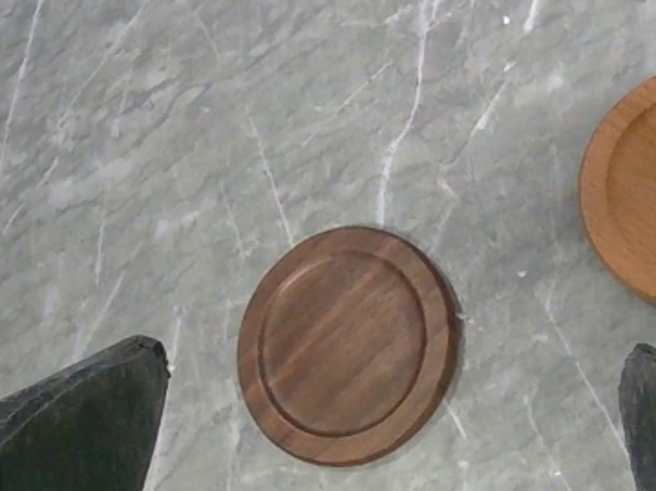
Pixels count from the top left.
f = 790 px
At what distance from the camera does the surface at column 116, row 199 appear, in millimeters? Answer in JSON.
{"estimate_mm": 380}
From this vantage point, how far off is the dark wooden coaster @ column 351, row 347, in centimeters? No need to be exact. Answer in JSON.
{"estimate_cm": 29}
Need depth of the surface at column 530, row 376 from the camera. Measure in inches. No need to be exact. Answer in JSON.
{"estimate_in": 10}
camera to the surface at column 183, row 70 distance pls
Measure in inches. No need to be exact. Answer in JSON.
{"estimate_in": 15}
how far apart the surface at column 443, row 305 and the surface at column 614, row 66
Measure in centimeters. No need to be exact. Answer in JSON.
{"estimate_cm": 11}
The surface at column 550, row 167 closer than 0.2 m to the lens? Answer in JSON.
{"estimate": false}
